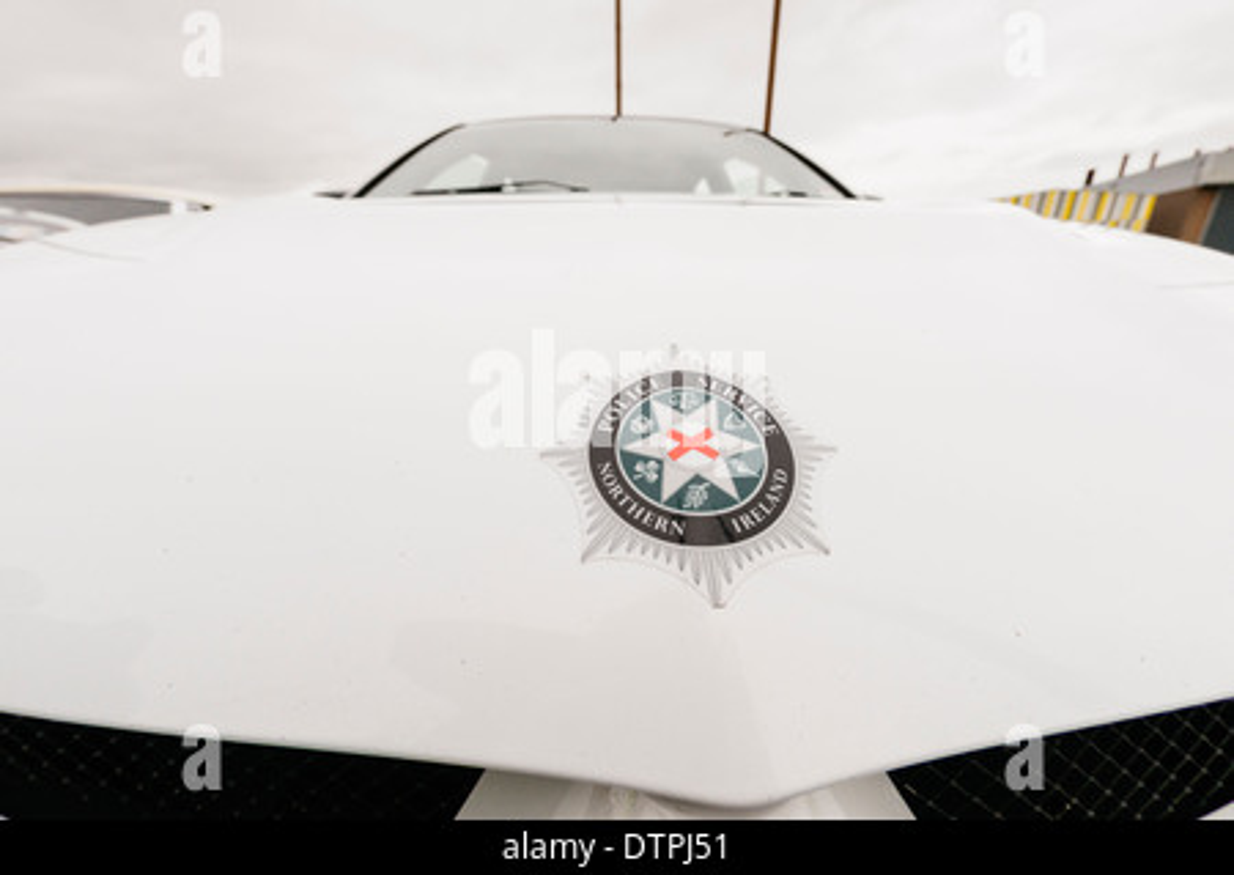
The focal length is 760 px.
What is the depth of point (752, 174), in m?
2.037
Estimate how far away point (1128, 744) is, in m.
0.815
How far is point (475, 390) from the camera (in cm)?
88.4
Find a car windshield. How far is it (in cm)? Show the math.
Pixel: (601, 163)
Edge pixels: (360, 190), (843, 190)
Apparent size = 843 − 360 = 483 px
True size ≈ 126.1 cm
Depth = focal length × true size / apparent size = 760 × 126.1 / 483 = 198.4 cm
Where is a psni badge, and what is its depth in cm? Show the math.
Pixel: (692, 478)
Edge pixels: (547, 451), (813, 519)
Apparent size = √((813 − 547)² + (519 − 451)²) = 275 px
True size ≈ 29.8 cm
Depth = focal length × true size / apparent size = 760 × 29.8 / 275 = 82.4 cm
